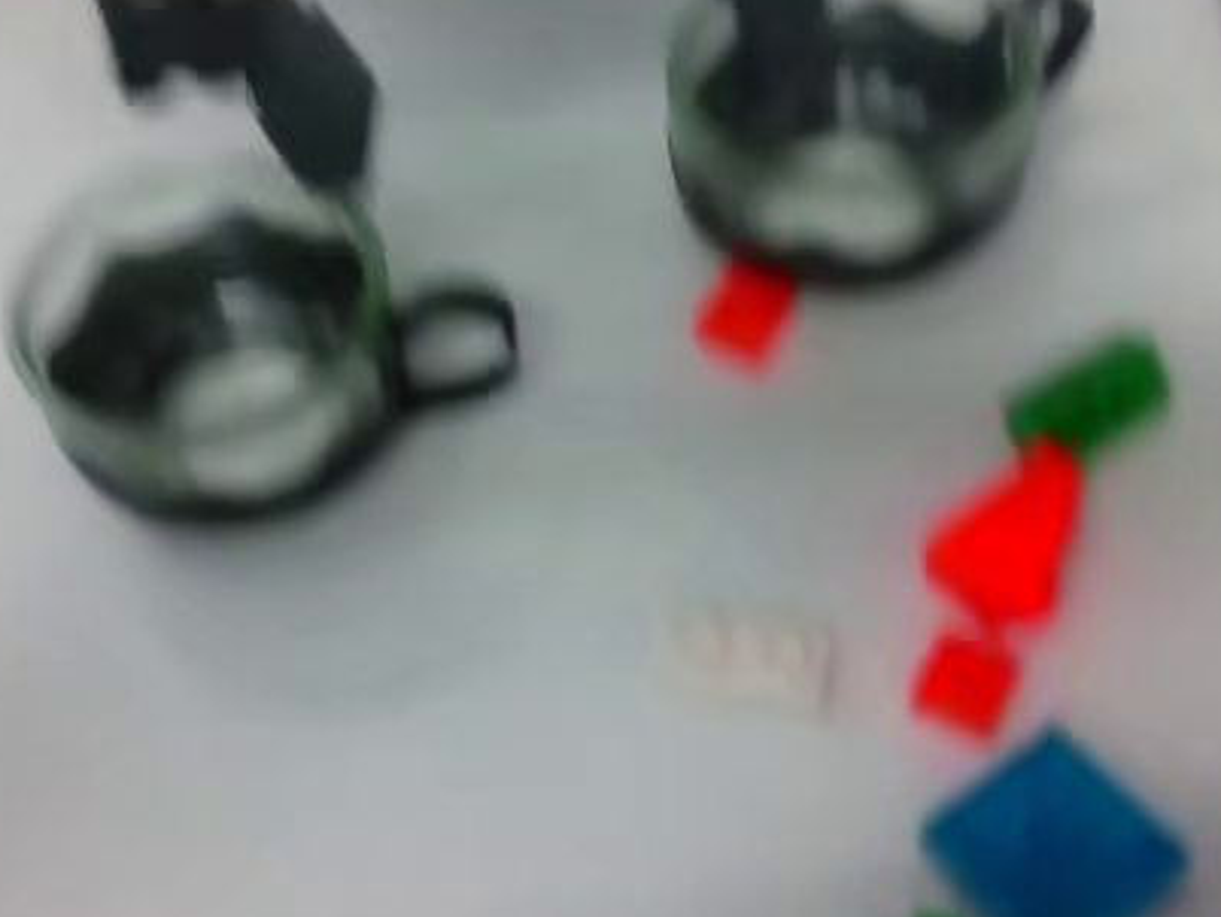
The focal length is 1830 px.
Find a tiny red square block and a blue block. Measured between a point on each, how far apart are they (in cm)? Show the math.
Tiny red square block: pixel (964, 687), depth: about 33.6 cm
Blue block: pixel (1046, 845), depth: about 31.4 cm
Difference in the image plane: about 2.5 cm
Depth difference = 33.6 - 31.4 = 2.2 cm
Straight-line distance = sqrt(difference in the image plane^2 + depth difference^2) = sqrt(2.5^2 + 2.2^2) = 3.3 cm
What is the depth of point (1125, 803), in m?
0.32
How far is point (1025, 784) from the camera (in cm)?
32.1
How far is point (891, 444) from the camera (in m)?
0.38
